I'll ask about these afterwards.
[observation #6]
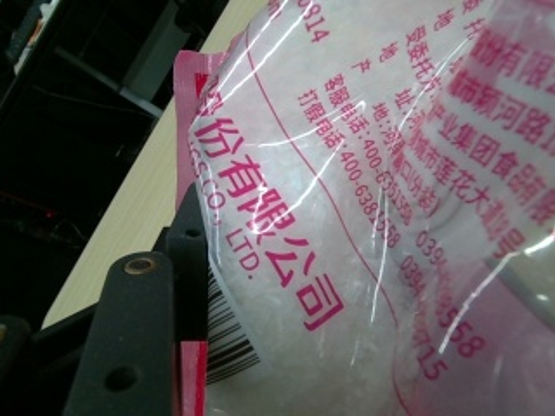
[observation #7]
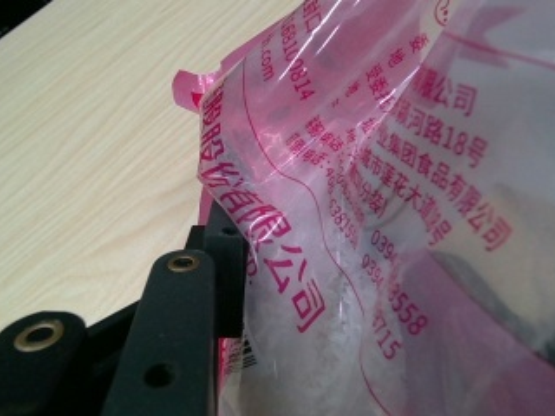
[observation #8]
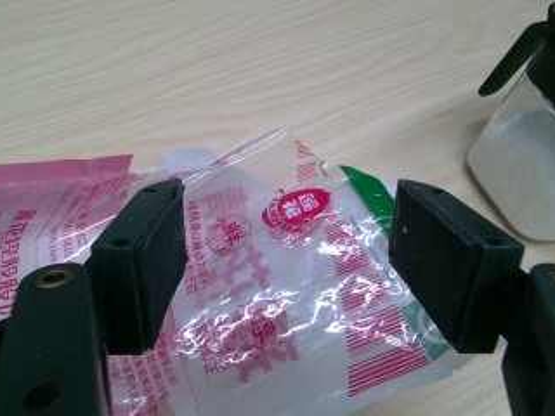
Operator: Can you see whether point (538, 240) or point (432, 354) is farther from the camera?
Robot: I think point (538, 240).
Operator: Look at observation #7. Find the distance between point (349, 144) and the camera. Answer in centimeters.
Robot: Roughly 10.6 centimetres.
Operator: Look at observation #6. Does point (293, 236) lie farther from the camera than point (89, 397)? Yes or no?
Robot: yes
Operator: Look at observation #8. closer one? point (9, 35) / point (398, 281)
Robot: Point (398, 281) is closest.
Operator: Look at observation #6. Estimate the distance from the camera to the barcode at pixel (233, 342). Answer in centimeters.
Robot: 8.1 centimetres.
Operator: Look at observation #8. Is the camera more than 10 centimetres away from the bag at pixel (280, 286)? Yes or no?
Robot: yes
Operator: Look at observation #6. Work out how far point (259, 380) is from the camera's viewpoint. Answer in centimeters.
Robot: Maybe 7.9 centimetres.
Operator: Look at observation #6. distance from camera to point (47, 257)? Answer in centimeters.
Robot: The camera is 137.3 centimetres from point (47, 257).
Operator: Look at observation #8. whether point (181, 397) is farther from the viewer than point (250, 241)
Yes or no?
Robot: no
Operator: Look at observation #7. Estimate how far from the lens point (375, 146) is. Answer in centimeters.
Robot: Close to 9.7 centimetres.
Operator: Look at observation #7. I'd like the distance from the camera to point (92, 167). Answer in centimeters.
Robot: 24.9 centimetres.
